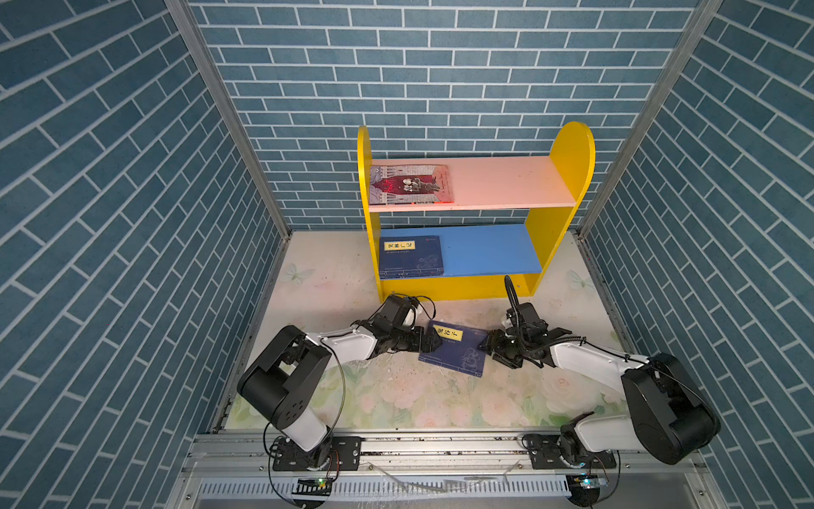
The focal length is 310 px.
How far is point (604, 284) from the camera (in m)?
1.147
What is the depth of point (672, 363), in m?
0.469
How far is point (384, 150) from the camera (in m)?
1.021
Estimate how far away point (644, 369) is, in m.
0.485
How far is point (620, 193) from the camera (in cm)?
107.0
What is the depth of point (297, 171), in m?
1.081
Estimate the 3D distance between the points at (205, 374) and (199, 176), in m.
0.515
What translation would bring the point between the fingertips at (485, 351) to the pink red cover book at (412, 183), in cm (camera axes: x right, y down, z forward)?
-20.7, -45.3, -13.8
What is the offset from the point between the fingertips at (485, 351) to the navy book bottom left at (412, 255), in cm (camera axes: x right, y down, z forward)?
-21.3, -27.8, 4.2
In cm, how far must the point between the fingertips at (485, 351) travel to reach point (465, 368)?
7.7
